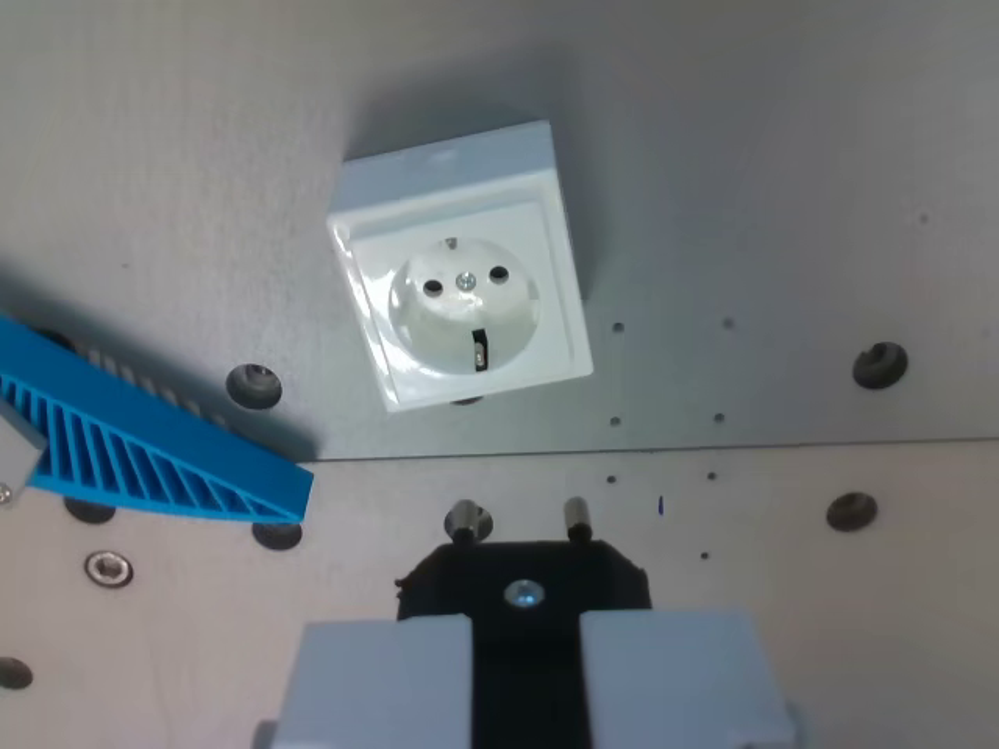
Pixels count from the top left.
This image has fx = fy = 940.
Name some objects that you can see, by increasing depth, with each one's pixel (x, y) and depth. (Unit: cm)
1. white power socket: [455, 255], 24.7 cm
2. blue plastic part: [111, 442], 28.4 cm

